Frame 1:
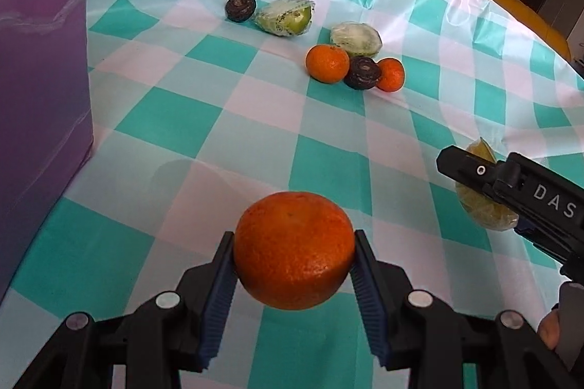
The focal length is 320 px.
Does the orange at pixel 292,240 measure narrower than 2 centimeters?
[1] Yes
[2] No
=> [2]
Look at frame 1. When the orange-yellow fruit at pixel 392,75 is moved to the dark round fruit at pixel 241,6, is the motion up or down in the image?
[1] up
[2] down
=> [1]
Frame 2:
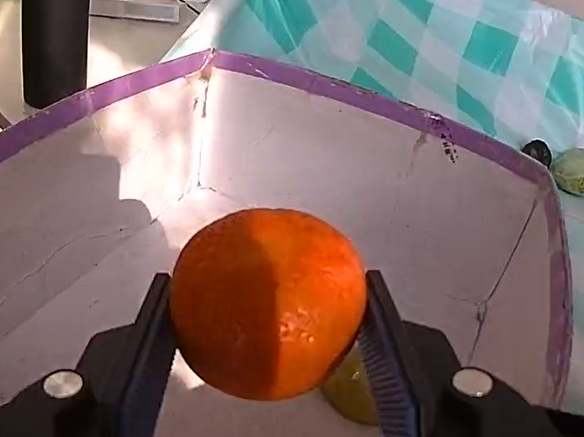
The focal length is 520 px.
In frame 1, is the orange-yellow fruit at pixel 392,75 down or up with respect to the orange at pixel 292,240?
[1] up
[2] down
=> [1]
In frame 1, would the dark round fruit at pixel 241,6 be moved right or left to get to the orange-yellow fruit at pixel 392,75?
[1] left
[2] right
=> [2]
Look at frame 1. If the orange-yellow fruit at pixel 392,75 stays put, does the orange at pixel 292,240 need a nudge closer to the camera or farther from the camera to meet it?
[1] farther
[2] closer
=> [1]
